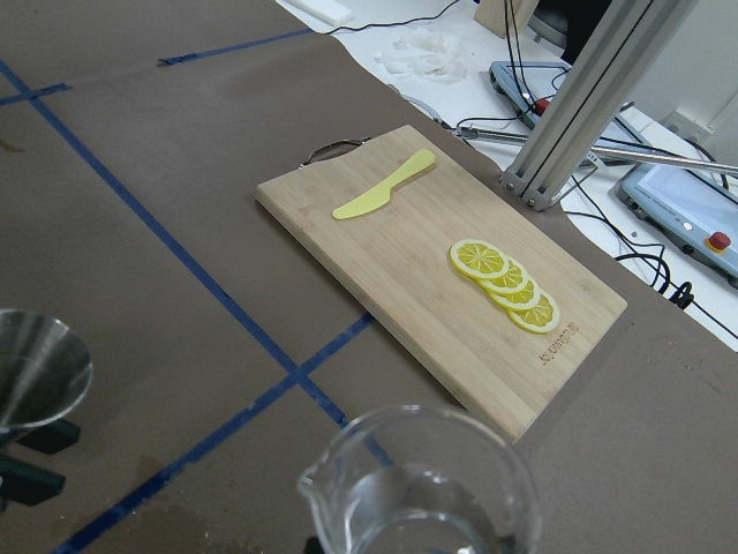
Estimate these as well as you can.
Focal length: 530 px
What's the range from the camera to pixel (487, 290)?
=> Roughly 50.9 centimeters from the viewpoint.
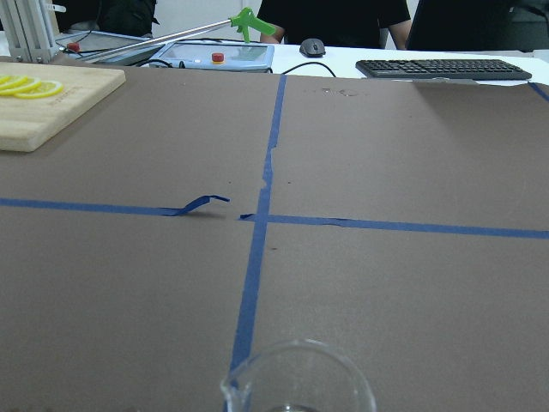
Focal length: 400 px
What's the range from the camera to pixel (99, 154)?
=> Roughly 40.2 centimeters from the viewpoint.
